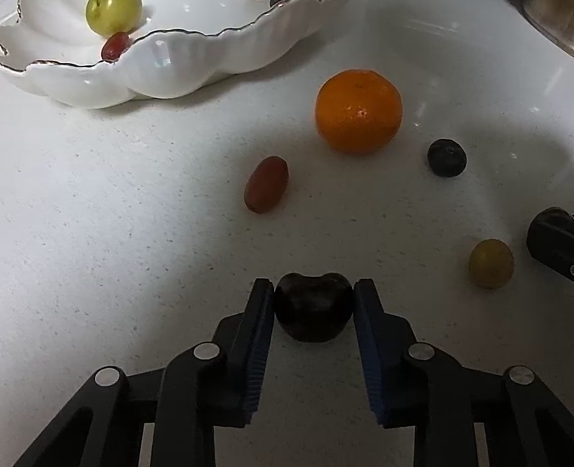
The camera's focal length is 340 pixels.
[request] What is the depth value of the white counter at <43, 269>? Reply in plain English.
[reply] The distance from the camera to the white counter at <43, 269> is 14.3 cm.
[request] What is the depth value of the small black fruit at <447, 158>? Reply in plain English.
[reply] The distance from the camera to the small black fruit at <447, 158> is 15.8 cm.
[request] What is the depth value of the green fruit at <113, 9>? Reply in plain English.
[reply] The distance from the camera to the green fruit at <113, 9> is 18.9 cm.
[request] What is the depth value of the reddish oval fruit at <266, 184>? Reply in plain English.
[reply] The distance from the camera to the reddish oval fruit at <266, 184> is 15.1 cm.
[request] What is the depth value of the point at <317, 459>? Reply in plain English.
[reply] The distance from the camera to the point at <317, 459> is 11.0 cm.
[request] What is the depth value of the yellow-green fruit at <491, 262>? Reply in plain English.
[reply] The distance from the camera to the yellow-green fruit at <491, 262> is 12.7 cm.
